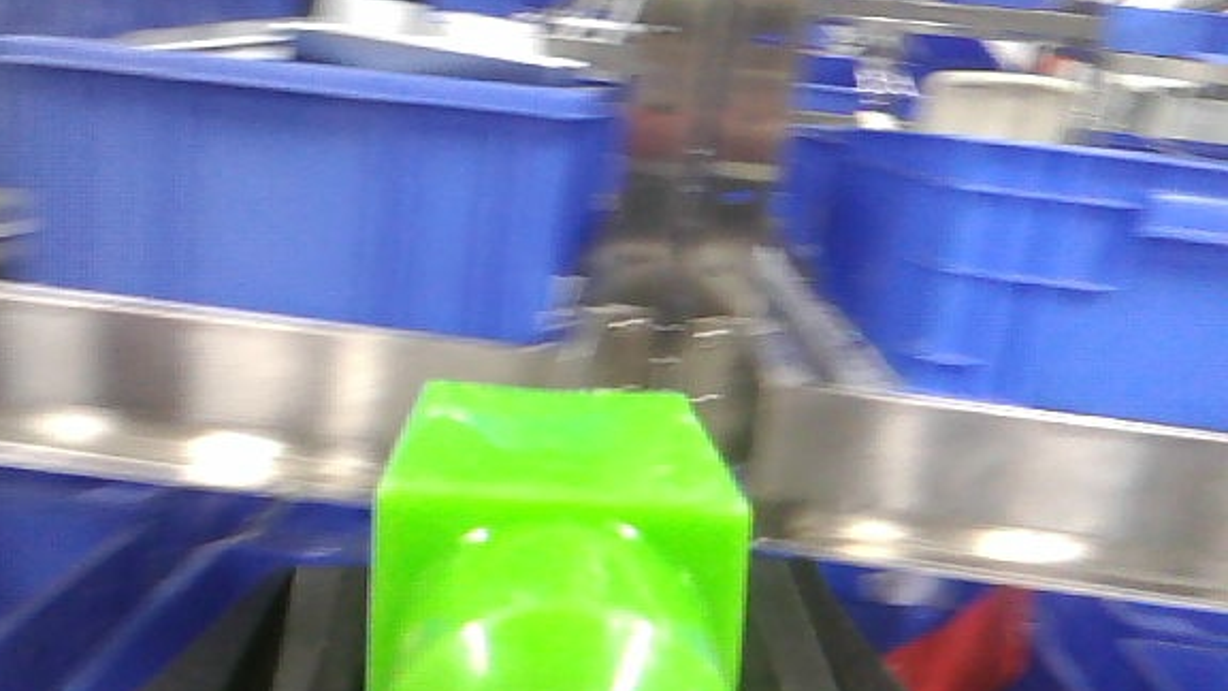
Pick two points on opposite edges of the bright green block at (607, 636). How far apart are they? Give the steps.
True size ≈ 3.2 cm
Endpoints: (367, 636), (742, 636)
Apparent size = 742 - 367 = 375 px
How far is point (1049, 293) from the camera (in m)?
0.612
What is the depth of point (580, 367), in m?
0.637
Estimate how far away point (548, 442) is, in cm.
10.2
